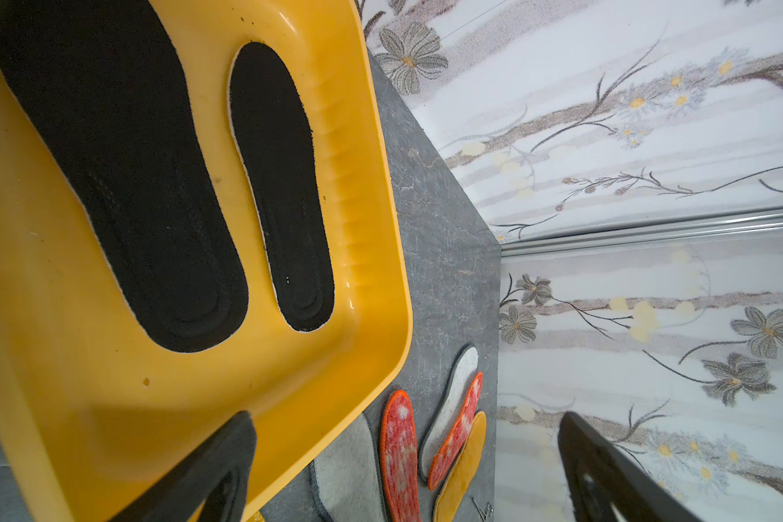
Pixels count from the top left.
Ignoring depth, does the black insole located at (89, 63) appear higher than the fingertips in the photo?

yes

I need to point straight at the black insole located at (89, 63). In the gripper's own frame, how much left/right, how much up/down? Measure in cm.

left 17.4, then up 10.6

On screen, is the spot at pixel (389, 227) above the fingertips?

yes

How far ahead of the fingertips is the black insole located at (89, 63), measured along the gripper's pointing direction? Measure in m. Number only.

0.126

